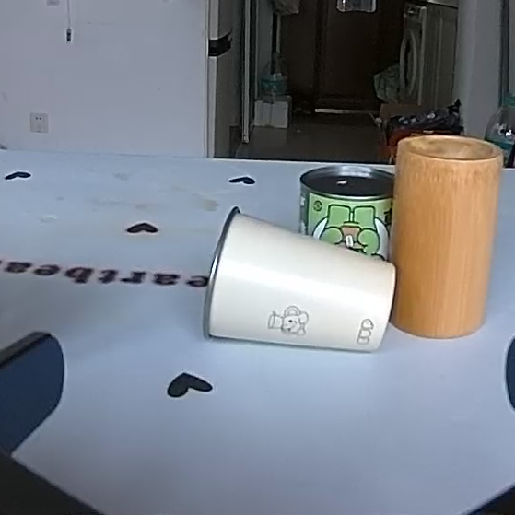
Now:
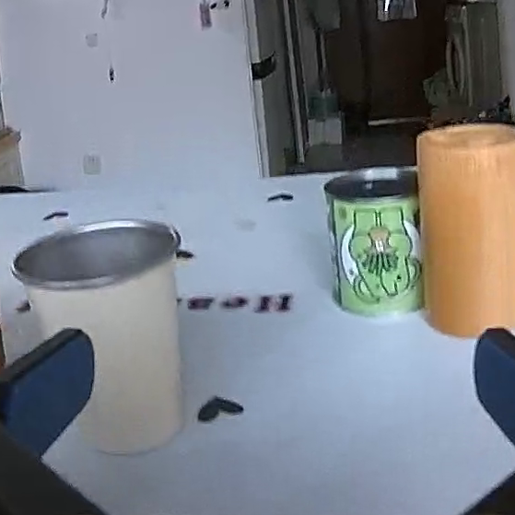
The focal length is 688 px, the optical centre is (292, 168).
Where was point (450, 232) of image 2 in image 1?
[421, 236]
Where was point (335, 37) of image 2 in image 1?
[292, 22]
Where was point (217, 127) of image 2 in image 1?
[168, 99]
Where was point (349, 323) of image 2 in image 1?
hidden
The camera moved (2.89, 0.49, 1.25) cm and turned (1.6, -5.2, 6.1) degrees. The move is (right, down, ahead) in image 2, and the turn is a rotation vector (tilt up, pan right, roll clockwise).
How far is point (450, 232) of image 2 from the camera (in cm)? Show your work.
In image 1: (421, 236)
Lens distortion: small
With the camera's turn undone = (421, 236) rotated by (-1.6, 5.2, -6.1) degrees = (495, 239)
Disparity in x = 495 - 450 = 45 px
Pixels from centre = 495 - 292 = 203 px
Depth = (focal length · move right - pixels from centre · move ahead) / disparity = (688 · 2.89 - 203 · 1.25) / 45 = (1988.32 - 253.75) / 45 = 1734.57 / 45 = 38.5 cm
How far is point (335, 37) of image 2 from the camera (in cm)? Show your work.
In image 1: (292, 22)
Lens distortion: small
With the camera's turn undone = (292, 22) rotated by (-1.6, 5.2, -6.1) degrees = (340, 39)
Disparity in x = 340 - 335 = 5 px, too small to triangulate
Depth ≈ 461.2 cm
